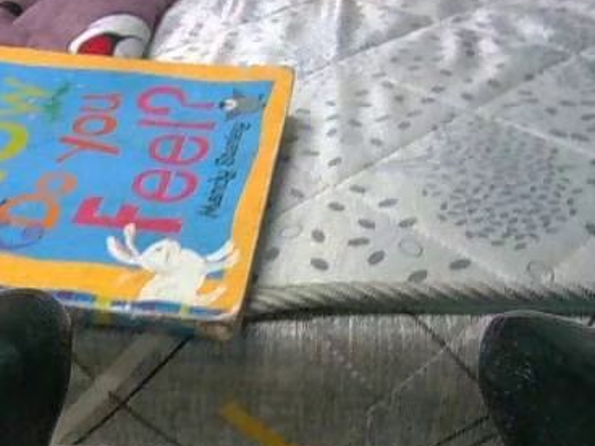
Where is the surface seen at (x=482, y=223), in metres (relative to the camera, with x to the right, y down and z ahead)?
(0.074, 0.001, 0.277)

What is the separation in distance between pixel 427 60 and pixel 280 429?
0.835 feet

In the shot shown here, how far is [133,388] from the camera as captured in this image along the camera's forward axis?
0.24m

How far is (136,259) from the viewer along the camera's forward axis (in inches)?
9.56

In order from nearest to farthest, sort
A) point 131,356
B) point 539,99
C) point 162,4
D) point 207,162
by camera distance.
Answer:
point 131,356
point 207,162
point 539,99
point 162,4

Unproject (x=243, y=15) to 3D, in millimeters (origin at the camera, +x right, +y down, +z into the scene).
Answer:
(-41, -149, 492)

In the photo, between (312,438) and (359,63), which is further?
(359,63)

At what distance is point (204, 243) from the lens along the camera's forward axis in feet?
0.82

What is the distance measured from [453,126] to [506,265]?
0.11 metres

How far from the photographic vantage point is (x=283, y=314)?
0.24 m

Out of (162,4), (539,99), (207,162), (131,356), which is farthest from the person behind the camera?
(162,4)

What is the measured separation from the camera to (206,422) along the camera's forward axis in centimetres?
24.8

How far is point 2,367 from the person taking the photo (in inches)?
2.75

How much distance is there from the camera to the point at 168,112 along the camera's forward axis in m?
0.32

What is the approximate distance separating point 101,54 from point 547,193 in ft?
0.81

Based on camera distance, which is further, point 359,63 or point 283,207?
point 359,63

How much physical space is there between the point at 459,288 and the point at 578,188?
0.09 meters

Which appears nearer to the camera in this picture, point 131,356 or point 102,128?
point 131,356

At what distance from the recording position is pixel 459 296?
24.4 cm

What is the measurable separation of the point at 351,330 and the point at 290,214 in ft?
0.23

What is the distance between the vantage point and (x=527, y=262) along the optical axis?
0.846 feet

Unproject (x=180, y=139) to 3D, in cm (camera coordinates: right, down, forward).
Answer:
(-5.4, -3.7, 30.1)

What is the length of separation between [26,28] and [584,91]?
326 mm
